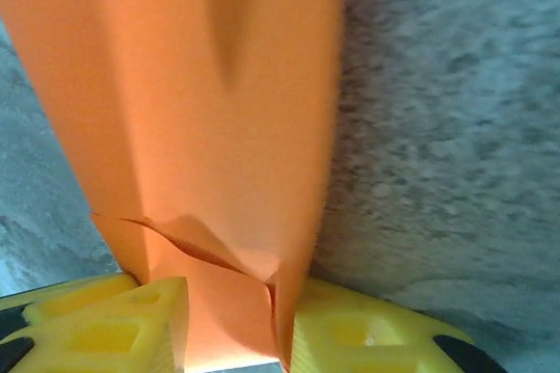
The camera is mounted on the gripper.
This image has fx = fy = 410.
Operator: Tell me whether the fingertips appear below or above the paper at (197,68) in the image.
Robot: Below.
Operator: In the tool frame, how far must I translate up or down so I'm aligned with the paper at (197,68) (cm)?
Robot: 5.0 cm up.
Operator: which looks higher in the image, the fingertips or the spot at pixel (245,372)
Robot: The fingertips.
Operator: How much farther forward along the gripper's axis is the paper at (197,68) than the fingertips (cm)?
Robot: 1.0 cm.
